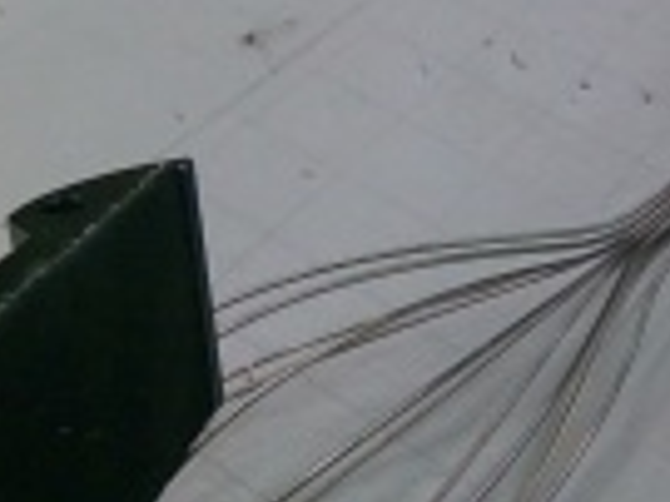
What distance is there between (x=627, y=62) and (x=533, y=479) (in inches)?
4.20

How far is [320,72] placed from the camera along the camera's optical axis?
24.0cm

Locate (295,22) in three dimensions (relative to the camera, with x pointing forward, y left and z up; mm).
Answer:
(251, 8, 52)

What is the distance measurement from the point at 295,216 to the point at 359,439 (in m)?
0.050

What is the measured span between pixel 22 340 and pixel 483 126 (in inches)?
6.41

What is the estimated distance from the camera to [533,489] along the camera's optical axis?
0.569ft

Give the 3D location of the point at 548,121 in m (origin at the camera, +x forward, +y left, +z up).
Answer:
(0.226, -0.045, 0.027)

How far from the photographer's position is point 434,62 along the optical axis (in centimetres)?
24.1

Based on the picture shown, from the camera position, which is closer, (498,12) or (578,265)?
(578,265)

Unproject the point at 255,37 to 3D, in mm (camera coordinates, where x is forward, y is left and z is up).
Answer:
(249, 17, 48)

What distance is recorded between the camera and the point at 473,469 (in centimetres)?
17.7

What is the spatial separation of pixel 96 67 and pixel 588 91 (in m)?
0.104

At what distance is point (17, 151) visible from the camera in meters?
0.230

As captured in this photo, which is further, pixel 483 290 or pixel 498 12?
pixel 498 12

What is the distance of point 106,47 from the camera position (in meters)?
0.250

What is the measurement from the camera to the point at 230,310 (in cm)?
20.1

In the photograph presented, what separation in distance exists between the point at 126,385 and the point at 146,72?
167 mm

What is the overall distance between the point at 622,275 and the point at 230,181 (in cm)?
7.8

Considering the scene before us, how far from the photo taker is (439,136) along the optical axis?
0.225 m

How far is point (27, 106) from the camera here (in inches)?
9.39
